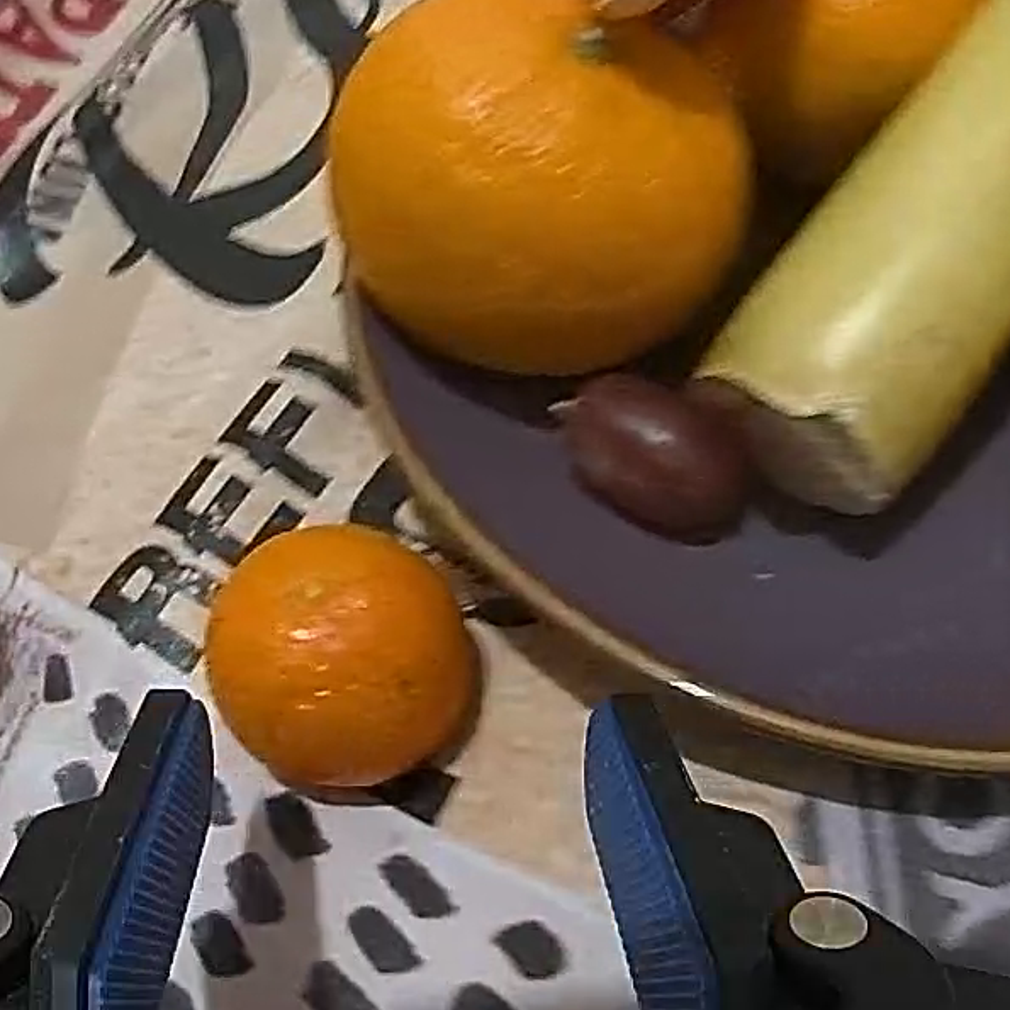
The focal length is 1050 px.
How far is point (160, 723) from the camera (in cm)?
10.6
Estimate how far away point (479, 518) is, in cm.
14.1
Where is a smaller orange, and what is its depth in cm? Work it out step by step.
Pixel: (340, 659)
Opposite edges: (287, 534), (385, 779)
Size in the image = √((385 − 287)² + (779 − 534)²) = 264 px
Actual size ≈ 3.6 cm
Distance = focal length × actual size / size in the image = 1050 × 3.6 / 264 = 14.3 cm
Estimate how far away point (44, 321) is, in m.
0.220
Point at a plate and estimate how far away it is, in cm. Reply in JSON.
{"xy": [907, 635], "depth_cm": 13.5}
